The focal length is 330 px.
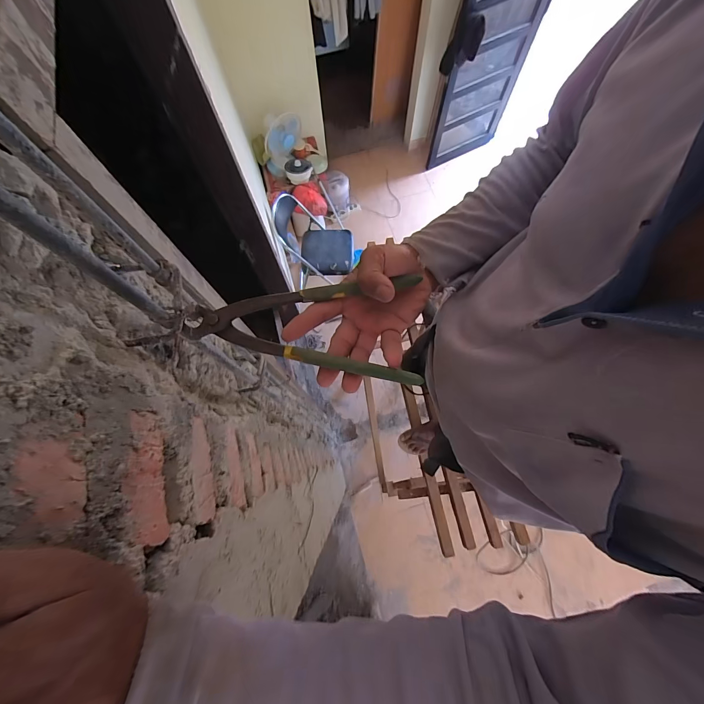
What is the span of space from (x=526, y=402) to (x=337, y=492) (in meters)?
2.17

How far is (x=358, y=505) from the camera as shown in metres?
2.20

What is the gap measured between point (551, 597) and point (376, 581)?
1.01m

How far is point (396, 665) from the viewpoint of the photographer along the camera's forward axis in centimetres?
18.0

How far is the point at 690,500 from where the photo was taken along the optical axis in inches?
5.83

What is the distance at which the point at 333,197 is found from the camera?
2654 millimetres

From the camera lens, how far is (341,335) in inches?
12.33

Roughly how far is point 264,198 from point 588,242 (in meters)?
2.39

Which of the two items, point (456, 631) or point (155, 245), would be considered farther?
point (155, 245)

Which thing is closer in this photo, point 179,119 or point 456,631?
point 456,631

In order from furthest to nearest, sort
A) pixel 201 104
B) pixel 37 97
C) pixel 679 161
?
pixel 201 104, pixel 37 97, pixel 679 161

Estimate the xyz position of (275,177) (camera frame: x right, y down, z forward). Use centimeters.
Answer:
(-56.7, -129.3, 242.7)

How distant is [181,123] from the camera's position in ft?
3.35

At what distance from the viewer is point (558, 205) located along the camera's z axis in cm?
21.1

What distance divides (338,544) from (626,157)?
7.677 feet

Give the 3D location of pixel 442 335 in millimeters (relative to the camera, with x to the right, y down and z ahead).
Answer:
(94, -17, 343)

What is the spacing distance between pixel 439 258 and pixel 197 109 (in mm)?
1089

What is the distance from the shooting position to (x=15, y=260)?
0.664ft

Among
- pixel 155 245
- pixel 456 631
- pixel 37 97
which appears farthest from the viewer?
pixel 155 245

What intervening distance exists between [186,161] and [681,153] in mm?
1367

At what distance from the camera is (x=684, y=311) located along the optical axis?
0.470ft

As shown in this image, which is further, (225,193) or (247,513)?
(225,193)

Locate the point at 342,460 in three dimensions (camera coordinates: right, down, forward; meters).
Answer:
(-0.065, 0.741, 2.236)
